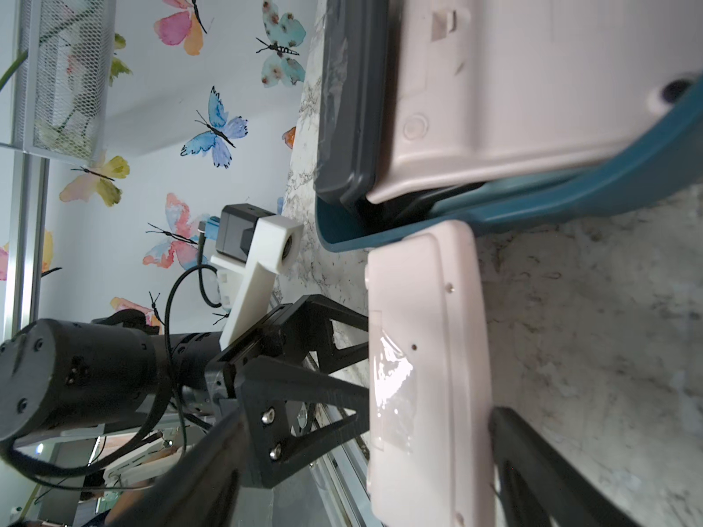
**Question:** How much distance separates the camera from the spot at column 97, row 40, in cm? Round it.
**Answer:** 38 cm

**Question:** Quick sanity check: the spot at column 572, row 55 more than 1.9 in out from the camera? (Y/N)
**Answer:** Y

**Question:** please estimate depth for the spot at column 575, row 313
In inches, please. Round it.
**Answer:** 5 in

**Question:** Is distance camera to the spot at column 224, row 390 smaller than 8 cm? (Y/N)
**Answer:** N

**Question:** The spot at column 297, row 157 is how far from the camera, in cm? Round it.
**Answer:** 57 cm

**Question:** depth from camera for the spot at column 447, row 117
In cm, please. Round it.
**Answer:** 12 cm

